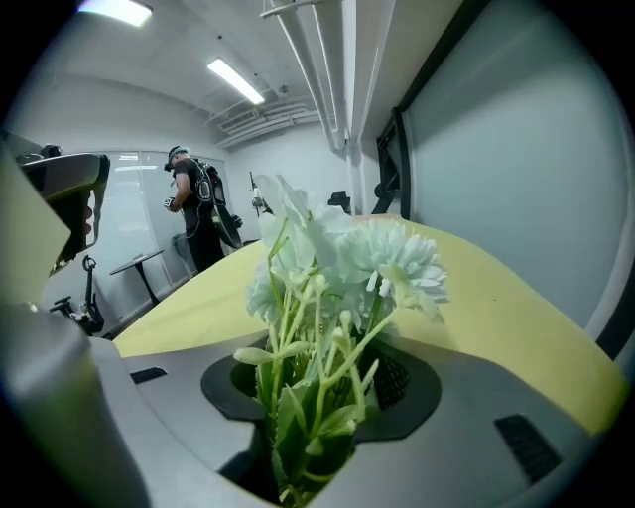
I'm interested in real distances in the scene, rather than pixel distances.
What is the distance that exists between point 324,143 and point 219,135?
272.9cm

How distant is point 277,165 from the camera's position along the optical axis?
325.0 cm

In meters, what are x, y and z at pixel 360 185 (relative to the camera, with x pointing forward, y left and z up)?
(2.837, -0.866, 1.414)

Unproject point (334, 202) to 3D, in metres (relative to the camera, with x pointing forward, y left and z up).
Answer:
(3.226, -0.372, 1.146)

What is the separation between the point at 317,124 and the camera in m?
2.789

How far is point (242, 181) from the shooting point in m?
3.486

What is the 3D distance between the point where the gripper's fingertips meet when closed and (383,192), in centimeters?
156.1

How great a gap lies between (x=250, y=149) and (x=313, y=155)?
65.34 inches

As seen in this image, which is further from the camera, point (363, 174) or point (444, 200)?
point (363, 174)

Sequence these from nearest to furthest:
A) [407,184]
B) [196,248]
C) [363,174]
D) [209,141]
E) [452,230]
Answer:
[452,230] → [196,248] → [407,184] → [363,174] → [209,141]

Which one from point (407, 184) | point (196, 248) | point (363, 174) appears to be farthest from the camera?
point (363, 174)

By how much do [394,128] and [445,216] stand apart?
49.88 inches

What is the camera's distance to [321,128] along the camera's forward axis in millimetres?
2812

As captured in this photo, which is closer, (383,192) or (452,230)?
(452,230)

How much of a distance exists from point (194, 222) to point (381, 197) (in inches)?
71.89

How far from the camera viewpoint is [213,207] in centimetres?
113.1

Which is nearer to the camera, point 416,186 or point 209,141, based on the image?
point 416,186

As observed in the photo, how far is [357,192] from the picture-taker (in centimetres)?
293.9

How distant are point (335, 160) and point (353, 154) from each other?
0.493 m

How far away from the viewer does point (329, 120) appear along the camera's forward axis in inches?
66.74

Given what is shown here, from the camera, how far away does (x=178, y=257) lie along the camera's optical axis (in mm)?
2012

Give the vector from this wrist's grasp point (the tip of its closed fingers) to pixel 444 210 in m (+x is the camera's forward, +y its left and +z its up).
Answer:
(0.758, -0.916, 0.365)

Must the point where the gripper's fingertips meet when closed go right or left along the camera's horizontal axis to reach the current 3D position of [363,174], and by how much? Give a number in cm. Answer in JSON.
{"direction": "right", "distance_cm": 75.3}

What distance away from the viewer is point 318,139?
291.6 centimetres

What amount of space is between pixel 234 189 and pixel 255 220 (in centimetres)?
107.0

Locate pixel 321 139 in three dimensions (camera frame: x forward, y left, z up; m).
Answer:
(2.909, -0.086, 2.604)
